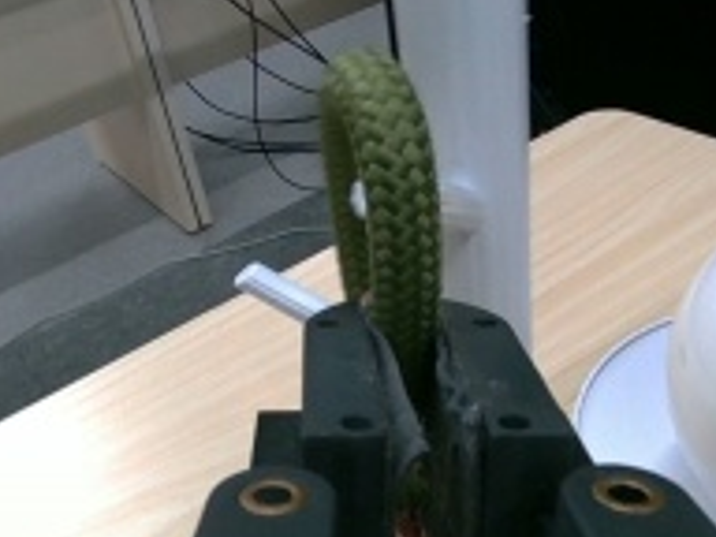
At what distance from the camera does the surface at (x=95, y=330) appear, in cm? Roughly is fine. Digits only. 158
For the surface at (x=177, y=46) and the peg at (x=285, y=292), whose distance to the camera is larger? surface at (x=177, y=46)
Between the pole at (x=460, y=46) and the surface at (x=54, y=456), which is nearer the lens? pole at (x=460, y=46)
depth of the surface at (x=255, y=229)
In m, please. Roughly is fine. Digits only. 1.79
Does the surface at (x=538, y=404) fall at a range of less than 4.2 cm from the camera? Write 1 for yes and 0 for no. 0
